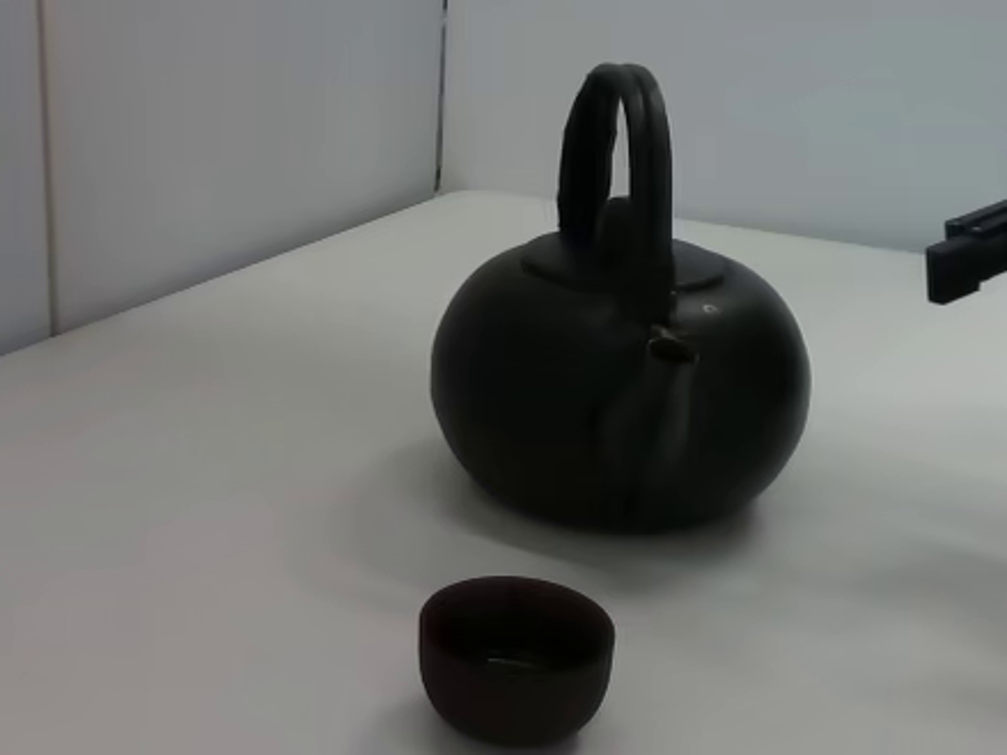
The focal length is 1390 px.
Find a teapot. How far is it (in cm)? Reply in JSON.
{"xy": [622, 370], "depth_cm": 43.8}
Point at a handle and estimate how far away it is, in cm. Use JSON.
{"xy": [618, 83], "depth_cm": 46.8}
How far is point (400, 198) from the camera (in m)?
0.967
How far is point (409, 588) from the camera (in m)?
0.442
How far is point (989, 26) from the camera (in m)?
0.833
